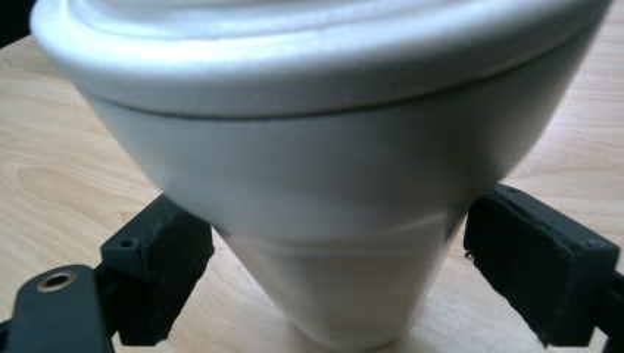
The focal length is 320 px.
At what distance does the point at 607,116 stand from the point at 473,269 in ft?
0.49

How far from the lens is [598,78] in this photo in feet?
0.76

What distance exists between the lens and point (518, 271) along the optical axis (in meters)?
0.07

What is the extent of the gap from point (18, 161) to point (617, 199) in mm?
438

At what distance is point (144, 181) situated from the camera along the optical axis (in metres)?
0.24

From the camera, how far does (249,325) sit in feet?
0.51

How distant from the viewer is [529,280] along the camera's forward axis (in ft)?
0.24

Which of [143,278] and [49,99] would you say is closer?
[143,278]

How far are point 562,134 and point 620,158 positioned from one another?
0.03 m

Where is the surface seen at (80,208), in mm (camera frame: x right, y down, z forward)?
(-166, 23, 228)

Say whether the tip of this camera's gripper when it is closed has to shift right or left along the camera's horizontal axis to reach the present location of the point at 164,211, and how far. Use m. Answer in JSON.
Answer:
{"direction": "left", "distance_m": 0.044}

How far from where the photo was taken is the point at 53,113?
333 millimetres

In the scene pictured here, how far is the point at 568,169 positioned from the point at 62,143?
0.39 metres

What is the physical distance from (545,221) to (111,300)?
92 millimetres

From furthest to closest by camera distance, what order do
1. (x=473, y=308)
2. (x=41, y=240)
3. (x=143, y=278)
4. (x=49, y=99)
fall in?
(x=49, y=99)
(x=41, y=240)
(x=473, y=308)
(x=143, y=278)

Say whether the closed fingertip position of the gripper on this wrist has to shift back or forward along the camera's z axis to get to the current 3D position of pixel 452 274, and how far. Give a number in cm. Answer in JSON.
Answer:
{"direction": "forward", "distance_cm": 4.3}

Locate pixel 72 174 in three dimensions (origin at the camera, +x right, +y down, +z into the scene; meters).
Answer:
(-0.192, -0.002, 0.256)

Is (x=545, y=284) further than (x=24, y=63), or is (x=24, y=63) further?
(x=24, y=63)

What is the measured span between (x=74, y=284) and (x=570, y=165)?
23.5 centimetres

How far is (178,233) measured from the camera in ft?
0.25

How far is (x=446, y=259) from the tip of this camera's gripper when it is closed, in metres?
0.09

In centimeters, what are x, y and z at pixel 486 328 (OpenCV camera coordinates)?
(7.6, 6.6, 13.8)

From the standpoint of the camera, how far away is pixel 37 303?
0.05 metres

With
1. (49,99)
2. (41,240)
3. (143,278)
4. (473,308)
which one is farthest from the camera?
(49,99)

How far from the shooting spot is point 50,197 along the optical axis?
24.1 cm

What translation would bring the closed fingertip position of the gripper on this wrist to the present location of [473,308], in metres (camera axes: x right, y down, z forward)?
(0.065, 0.053, 0.032)

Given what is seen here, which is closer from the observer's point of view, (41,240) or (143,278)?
(143,278)
